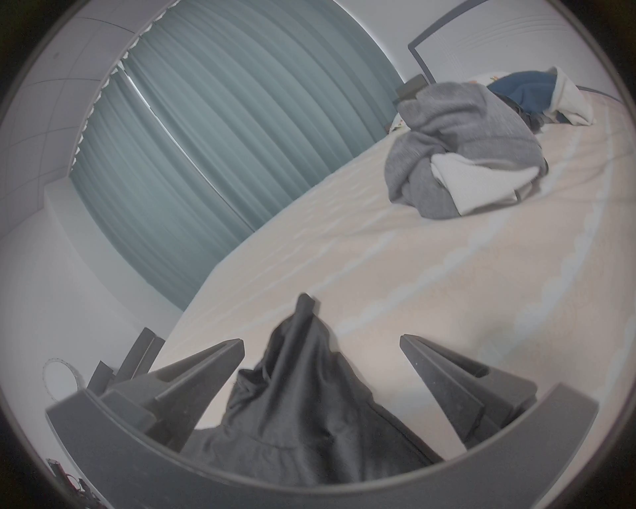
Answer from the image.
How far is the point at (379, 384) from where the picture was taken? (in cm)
9.3
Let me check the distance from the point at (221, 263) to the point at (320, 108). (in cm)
129.1
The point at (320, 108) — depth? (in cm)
99.0
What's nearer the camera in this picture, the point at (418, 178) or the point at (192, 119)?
point at (418, 178)
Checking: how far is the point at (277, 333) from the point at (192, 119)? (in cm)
162.5
